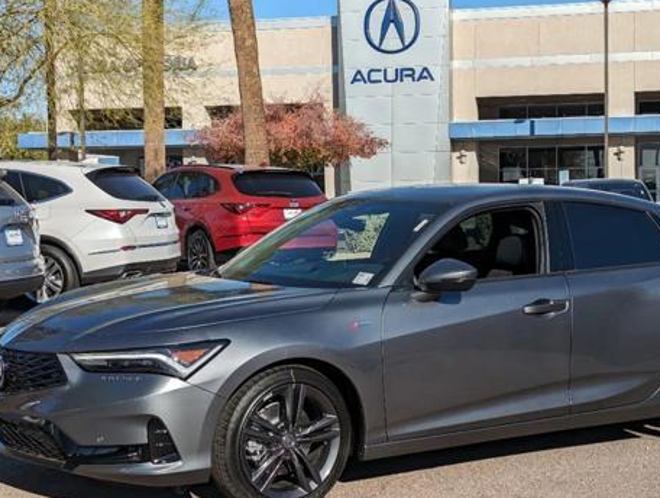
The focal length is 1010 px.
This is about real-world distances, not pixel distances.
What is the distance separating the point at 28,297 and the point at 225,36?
39.7m

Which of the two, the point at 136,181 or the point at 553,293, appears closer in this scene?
the point at 553,293

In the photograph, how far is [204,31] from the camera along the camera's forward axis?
67.3 ft

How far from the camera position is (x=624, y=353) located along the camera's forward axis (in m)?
5.64

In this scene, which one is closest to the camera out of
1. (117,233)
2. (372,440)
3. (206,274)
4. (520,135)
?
(372,440)

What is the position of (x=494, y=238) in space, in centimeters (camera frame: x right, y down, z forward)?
(93, -6, 570)

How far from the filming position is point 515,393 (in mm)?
5319

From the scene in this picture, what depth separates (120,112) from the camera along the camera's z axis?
20146mm

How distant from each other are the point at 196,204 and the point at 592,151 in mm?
39638

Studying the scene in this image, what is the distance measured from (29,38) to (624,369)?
12836mm

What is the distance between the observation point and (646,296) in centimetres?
573

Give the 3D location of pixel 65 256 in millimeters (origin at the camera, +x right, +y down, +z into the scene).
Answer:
(-3067, 94, 11853)

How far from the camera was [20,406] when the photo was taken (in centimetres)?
473

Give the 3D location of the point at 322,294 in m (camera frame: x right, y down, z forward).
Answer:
(-0.04, 0.23, 5.00)

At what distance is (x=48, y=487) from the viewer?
5.30m

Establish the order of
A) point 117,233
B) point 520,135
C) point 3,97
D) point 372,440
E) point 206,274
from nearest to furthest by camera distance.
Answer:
point 372,440, point 206,274, point 117,233, point 3,97, point 520,135

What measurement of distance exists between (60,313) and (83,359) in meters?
0.62

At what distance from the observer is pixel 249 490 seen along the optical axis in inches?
184

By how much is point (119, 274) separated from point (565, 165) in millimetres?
42405

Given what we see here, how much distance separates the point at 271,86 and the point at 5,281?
43876 millimetres

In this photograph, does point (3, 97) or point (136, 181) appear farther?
point (3, 97)

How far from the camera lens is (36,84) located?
682 inches

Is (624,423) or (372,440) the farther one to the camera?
(624,423)
